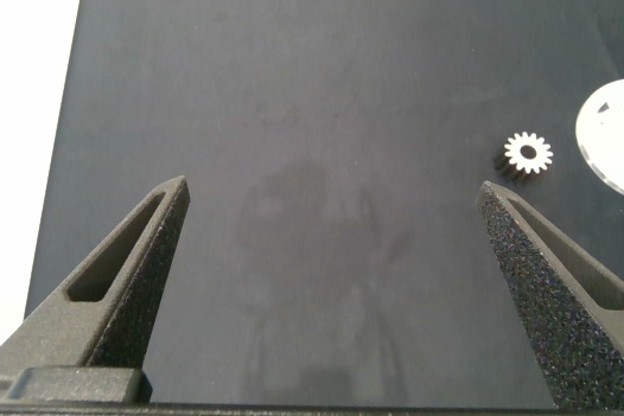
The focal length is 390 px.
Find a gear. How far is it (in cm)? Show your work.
Pixel: (523, 157)
Opposite edges: (508, 178), (539, 138)
Size in the image = sqrt((539 - 508)^2 + (178 - 138)^2) = 51 px
True size: about 4.6 cm
Depth = focal length * true size / size in the image = 390 * 4.6 / 51 = 35.2 cm
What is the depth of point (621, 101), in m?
0.388
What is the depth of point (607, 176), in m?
0.361
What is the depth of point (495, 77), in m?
0.414
